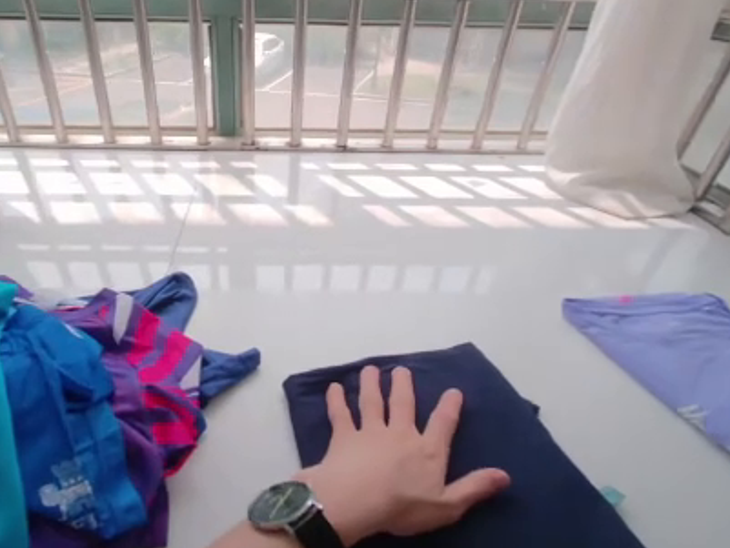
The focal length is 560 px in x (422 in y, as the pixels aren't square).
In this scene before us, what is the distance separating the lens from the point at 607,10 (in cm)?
93.5

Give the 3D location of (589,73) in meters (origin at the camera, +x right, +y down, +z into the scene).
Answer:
(0.394, -0.470, 0.993)

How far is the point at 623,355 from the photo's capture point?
586mm

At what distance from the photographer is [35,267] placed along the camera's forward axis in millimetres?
1501

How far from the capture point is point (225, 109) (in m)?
1.150

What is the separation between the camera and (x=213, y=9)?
97.8cm

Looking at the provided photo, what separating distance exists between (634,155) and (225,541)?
100.8 centimetres

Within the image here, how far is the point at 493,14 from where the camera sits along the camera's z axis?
3.356ft

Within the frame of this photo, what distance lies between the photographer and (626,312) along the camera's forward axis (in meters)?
0.631

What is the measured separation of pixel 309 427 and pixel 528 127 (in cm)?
101.2

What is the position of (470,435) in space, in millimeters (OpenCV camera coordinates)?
(77, 159, 473)

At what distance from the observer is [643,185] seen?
1056mm

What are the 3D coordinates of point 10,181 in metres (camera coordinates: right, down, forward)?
(-0.711, -0.241, 1.031)

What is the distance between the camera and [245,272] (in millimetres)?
1539
